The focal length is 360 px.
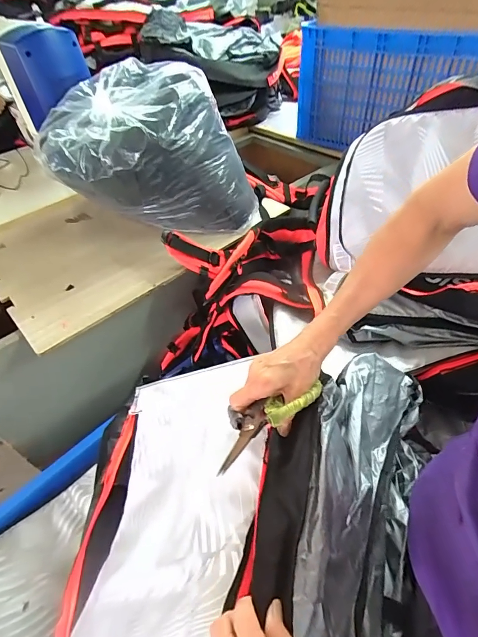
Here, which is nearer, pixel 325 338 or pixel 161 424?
pixel 325 338

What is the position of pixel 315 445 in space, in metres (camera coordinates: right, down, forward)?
(0.082, 0.136, 0.381)

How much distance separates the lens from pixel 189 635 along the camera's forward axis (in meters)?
0.323

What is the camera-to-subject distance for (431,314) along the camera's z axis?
27.30 inches

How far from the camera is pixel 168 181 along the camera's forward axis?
0.742m

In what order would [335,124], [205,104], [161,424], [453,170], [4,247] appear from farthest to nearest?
1. [335,124]
2. [4,247]
3. [205,104]
4. [161,424]
5. [453,170]

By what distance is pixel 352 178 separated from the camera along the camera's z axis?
779 mm

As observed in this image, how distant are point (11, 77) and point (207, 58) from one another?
1.933 ft

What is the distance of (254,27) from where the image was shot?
1295 millimetres

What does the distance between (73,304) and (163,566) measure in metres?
0.513

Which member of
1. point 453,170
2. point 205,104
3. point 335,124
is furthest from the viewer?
point 335,124

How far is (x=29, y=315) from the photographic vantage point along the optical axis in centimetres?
71.1

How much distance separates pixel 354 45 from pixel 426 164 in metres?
0.469

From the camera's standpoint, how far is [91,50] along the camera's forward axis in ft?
4.354

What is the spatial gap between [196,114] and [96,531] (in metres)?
0.774

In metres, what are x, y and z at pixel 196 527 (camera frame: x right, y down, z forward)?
(-0.051, 0.252, 0.428)

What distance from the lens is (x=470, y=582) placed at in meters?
0.278

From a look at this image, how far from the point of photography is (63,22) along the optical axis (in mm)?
1309

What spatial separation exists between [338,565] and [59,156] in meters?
0.812

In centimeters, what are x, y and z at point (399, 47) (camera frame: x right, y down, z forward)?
(38.8, -65.7, 86.4)

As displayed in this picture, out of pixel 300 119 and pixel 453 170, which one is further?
pixel 300 119

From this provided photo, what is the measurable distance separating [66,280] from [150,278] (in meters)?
0.187

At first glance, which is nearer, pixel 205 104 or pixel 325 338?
pixel 325 338
